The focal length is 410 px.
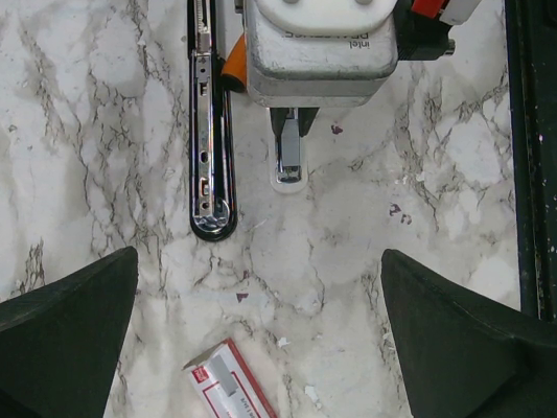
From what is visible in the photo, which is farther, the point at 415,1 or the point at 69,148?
the point at 69,148

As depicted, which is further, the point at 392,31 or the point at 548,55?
the point at 548,55

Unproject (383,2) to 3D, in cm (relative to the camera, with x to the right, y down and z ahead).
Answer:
(2.8, -5.6, 11.0)

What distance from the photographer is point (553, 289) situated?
0.305m

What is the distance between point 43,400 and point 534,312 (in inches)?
12.87

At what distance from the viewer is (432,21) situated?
11.1 centimetres

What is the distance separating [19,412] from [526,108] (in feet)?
1.226

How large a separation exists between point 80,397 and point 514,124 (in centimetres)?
34.8

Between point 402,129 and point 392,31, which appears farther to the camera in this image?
point 402,129

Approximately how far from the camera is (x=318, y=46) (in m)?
0.111

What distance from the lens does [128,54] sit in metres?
0.355

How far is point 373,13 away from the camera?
0.359 feet

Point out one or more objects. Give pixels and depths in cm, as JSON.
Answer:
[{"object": "marble table", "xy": [65, 109], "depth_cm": 35.0}]

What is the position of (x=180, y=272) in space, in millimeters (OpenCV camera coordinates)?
(-77, 50, 321)

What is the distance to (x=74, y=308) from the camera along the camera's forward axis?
103 millimetres

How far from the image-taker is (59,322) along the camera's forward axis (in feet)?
0.314

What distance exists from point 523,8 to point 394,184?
7.46 inches

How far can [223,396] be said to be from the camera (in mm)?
285
